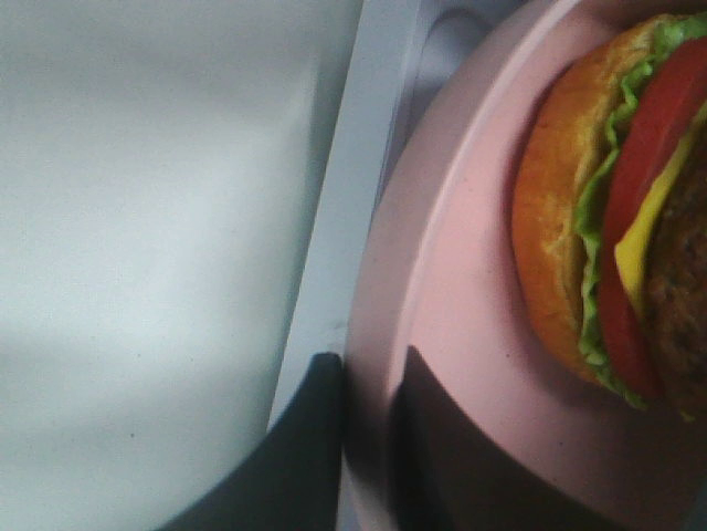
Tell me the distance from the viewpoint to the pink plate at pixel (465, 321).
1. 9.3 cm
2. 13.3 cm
2.

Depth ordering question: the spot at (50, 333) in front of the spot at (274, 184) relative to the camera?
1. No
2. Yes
2.

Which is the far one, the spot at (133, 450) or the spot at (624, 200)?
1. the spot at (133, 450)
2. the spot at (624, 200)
1.

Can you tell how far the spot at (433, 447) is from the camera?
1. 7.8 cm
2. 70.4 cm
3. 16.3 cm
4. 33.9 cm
1.

